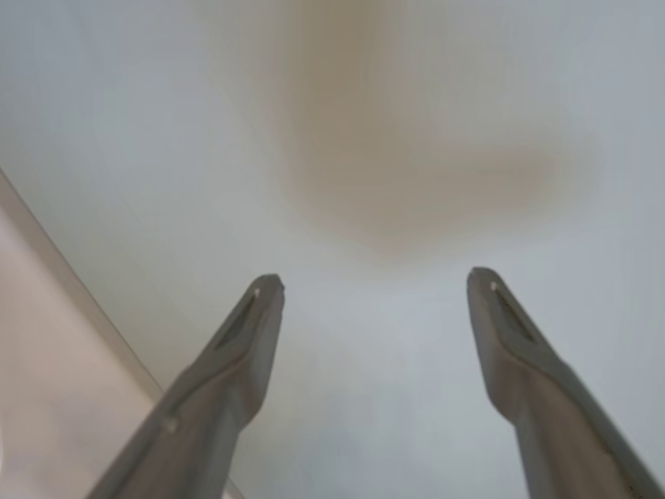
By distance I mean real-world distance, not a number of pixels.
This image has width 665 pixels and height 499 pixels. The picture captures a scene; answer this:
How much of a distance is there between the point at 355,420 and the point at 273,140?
0.189 m

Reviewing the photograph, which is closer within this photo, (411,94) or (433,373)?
(411,94)

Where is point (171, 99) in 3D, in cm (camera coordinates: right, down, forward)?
(-6.0, -5.6, 17.1)

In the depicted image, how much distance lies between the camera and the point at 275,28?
155 mm

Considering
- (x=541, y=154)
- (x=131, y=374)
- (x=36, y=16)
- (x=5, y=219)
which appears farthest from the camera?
(x=131, y=374)

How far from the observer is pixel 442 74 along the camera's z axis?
0.163 m

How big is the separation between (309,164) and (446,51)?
2.73 inches

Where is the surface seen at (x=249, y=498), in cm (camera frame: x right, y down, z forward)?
(-6.0, 18.3, 34.1)

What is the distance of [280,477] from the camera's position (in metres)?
0.325

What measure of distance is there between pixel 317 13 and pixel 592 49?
0.342 feet

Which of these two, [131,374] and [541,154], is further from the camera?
[131,374]

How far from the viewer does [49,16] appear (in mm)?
154

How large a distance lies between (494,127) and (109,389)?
0.250 meters

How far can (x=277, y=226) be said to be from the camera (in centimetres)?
20.3

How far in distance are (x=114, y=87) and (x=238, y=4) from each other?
56mm

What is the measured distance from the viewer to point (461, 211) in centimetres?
19.8

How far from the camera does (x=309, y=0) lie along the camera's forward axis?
0.150 m

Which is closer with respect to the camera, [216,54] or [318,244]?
[216,54]

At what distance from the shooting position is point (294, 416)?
0.930 feet

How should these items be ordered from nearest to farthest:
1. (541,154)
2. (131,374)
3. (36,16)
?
(36,16)
(541,154)
(131,374)

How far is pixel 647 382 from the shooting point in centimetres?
26.9

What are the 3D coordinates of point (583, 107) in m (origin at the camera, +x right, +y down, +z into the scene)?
(0.102, -0.058, 0.170)

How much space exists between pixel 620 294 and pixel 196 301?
0.726ft
